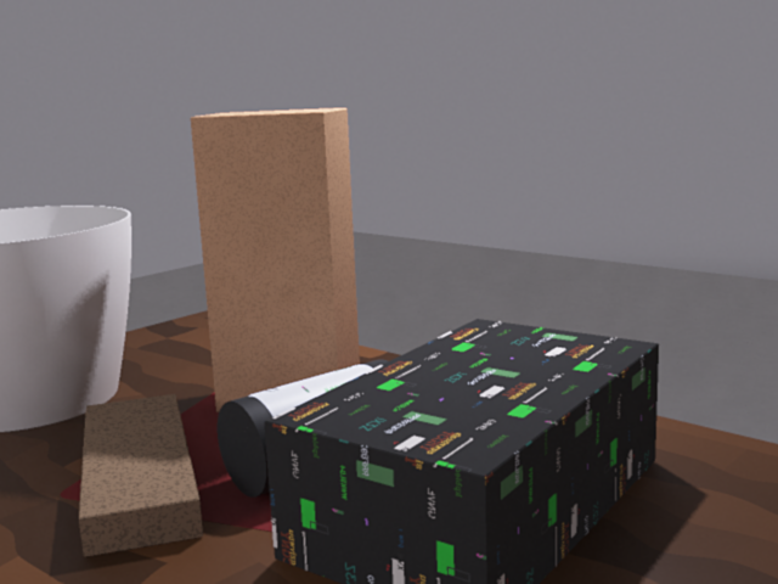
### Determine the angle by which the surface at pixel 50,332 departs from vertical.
11°.

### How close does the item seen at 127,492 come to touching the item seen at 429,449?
5.7 cm.

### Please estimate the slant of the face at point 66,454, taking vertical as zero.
90°.

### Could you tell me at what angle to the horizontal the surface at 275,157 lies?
90°.

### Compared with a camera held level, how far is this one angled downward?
14°.

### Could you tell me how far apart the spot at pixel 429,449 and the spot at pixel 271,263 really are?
30.7 cm.

